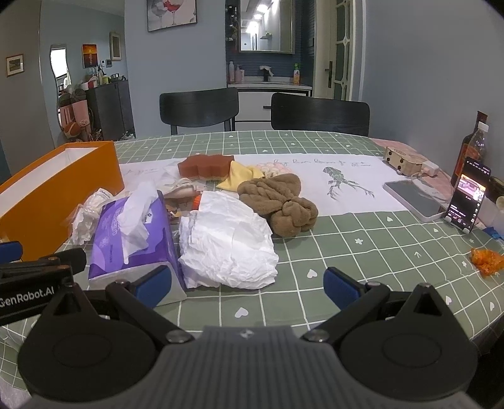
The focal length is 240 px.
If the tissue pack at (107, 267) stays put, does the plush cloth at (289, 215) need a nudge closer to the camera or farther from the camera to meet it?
closer
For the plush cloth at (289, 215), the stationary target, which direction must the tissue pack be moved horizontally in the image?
right
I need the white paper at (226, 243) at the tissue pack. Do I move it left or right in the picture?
left
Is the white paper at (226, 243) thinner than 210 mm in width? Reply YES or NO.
YES
